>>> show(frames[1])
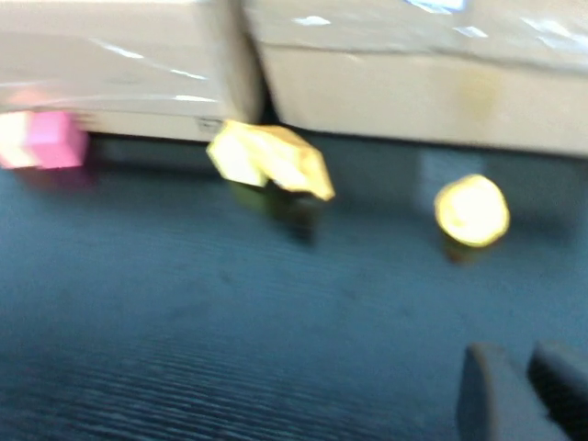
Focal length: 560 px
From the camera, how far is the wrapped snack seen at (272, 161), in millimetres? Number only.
464
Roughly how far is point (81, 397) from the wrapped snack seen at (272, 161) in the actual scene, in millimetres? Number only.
232
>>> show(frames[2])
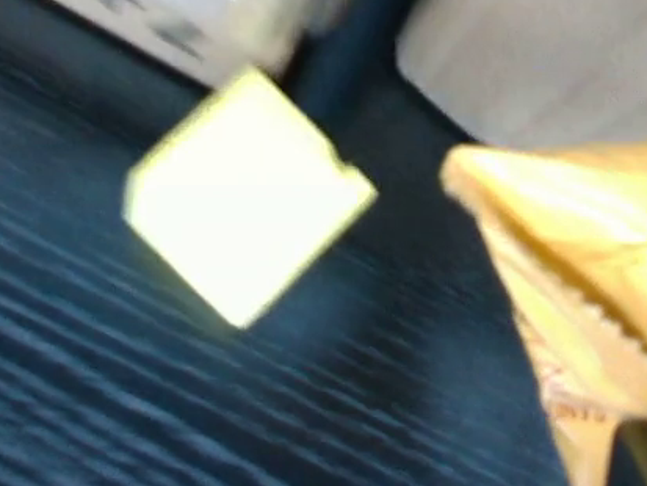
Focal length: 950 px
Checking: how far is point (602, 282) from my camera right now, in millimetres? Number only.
112
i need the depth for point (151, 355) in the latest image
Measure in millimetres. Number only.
236
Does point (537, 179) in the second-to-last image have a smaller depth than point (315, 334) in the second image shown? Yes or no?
no
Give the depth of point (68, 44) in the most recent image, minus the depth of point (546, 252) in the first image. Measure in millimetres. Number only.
-182
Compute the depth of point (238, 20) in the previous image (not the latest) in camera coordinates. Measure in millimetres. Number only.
444
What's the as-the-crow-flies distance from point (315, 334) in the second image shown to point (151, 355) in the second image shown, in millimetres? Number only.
43
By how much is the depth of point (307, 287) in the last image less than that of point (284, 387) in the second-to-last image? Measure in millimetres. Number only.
142
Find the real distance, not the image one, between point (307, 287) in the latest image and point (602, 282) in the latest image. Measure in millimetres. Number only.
143
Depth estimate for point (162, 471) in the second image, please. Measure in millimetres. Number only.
231
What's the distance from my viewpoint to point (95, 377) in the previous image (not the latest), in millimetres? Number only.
411
